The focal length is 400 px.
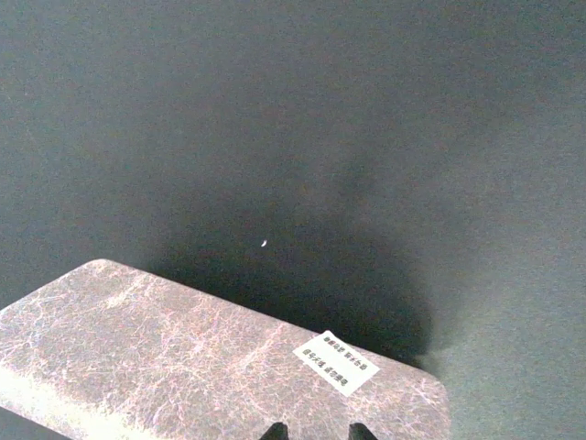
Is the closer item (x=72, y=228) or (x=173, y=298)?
(x=173, y=298)

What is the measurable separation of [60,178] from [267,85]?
0.126 m

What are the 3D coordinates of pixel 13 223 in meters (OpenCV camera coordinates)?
(-0.159, 0.002, 0.231)

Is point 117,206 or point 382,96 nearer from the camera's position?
point 382,96

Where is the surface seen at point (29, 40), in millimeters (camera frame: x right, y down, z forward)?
(-134, -92, 208)

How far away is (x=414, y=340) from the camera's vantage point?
0.171 meters

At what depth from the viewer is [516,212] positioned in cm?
15.1

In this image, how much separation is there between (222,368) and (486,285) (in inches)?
4.26

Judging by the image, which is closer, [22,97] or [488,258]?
[488,258]

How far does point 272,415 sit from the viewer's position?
0.117m

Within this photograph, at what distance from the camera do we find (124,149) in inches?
7.90

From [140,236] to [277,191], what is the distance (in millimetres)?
79

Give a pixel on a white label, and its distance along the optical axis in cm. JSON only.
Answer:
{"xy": [336, 362], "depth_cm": 13.9}

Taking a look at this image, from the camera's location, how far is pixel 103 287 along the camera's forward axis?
0.158 meters

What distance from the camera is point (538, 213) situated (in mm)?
148

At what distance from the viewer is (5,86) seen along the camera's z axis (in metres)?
0.217

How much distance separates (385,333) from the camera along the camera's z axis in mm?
175

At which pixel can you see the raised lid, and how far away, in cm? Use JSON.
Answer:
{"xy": [157, 357], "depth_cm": 13.1}

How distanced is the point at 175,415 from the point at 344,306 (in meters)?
0.088
